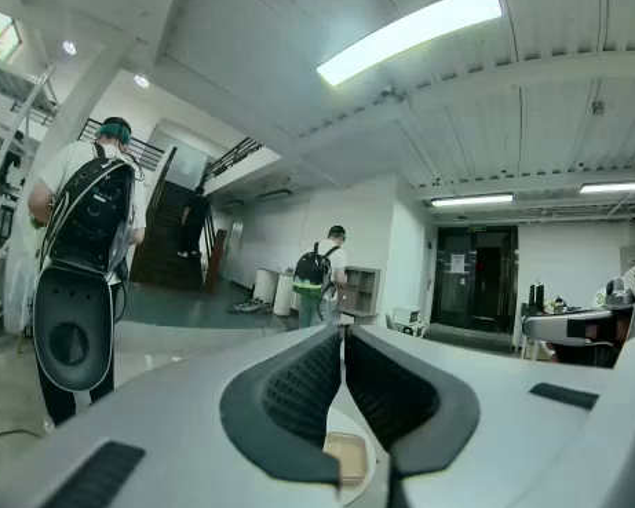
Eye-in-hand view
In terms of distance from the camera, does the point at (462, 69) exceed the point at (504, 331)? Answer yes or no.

no

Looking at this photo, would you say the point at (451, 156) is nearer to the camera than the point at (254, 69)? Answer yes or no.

no

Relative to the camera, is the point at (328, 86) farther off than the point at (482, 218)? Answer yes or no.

no

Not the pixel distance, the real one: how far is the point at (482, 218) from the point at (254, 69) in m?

5.26 m

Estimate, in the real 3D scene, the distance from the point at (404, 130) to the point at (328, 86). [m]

1.10 m

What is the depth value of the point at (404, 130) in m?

2.19 m

